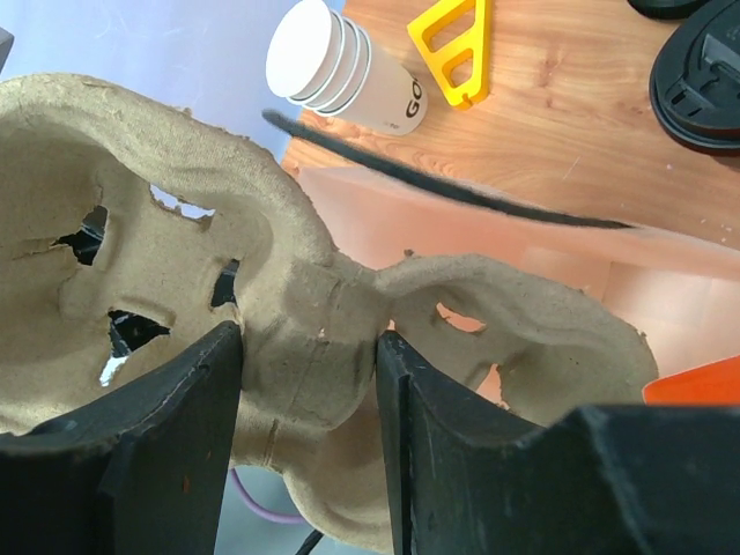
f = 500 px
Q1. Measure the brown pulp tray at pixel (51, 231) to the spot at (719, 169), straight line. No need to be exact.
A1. 0.41 m

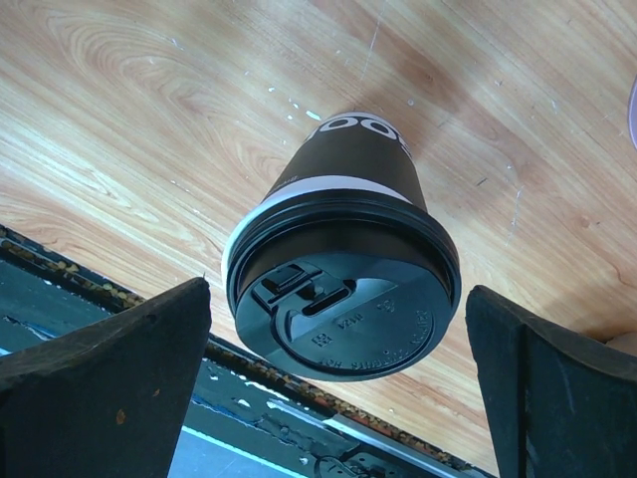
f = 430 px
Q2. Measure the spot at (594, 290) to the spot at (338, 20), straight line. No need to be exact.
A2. 0.24 m

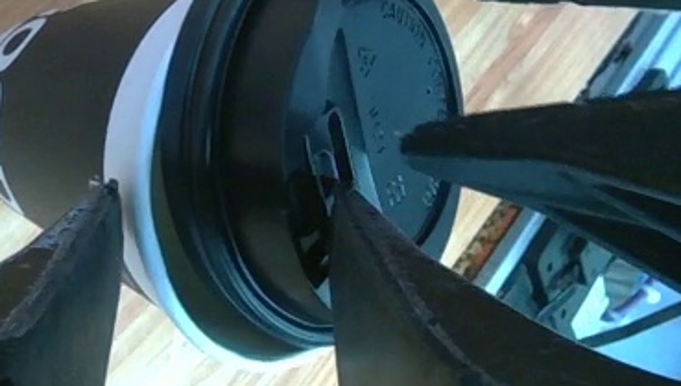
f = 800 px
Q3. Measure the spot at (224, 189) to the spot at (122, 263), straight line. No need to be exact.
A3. 0.02 m

